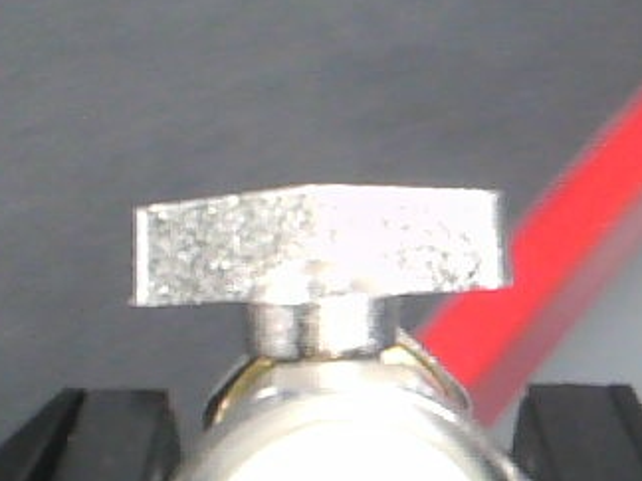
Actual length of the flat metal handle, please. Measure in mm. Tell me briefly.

Best guess, 45 millimetres.

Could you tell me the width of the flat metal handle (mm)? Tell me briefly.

I'd say 13 millimetres.

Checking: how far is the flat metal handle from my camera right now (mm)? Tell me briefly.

107 millimetres or so.

